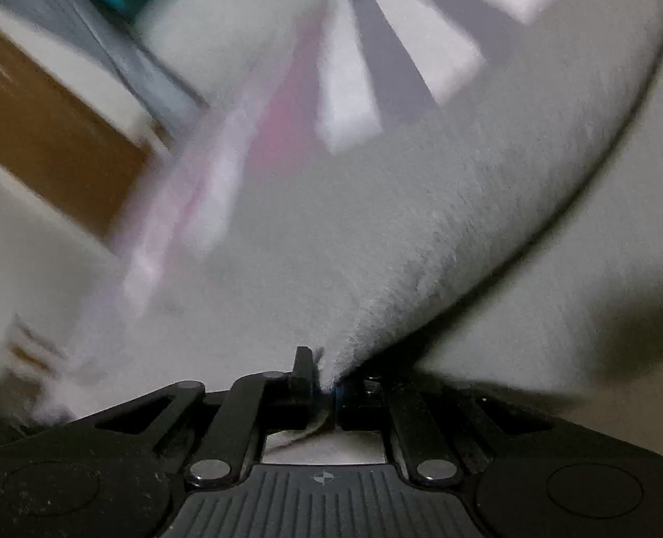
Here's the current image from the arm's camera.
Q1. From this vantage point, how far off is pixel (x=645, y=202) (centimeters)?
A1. roughly 11.2 cm

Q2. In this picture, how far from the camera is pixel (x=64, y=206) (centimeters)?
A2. roughly 184.6 cm

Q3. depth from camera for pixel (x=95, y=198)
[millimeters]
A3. roughly 1831 mm

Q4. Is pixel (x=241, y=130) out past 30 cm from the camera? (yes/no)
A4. yes

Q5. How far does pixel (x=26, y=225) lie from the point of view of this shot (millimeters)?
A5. roughly 1735 mm

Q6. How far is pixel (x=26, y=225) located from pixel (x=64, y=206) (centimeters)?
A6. roughly 27.9 cm

